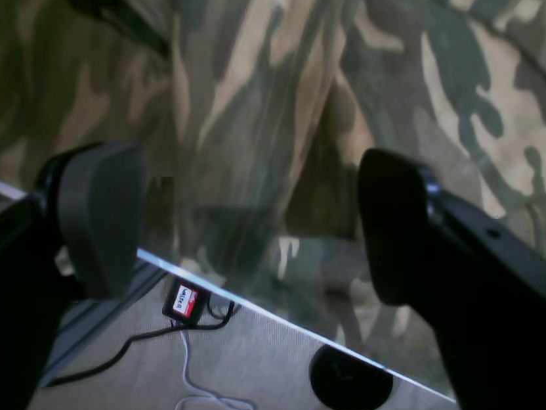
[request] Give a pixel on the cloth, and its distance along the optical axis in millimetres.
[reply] <286, 98>, 130 millimeters
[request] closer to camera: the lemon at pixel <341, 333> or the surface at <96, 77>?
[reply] not in this picture
